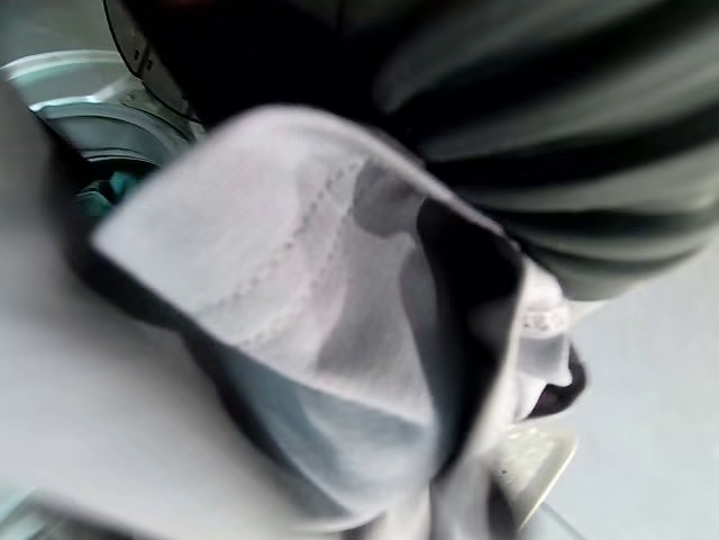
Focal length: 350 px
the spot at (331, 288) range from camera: 6 cm.
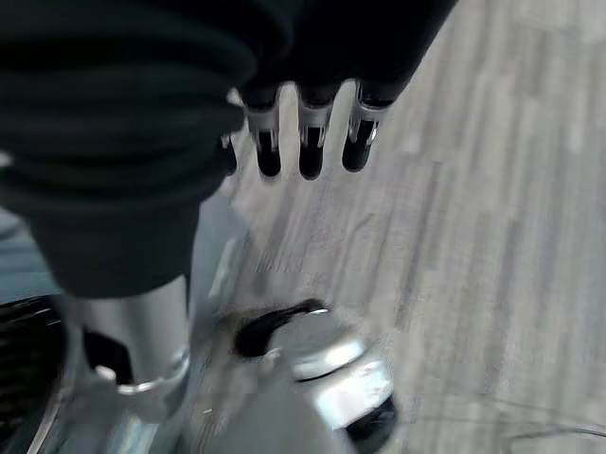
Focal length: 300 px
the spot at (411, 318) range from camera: 58 cm.
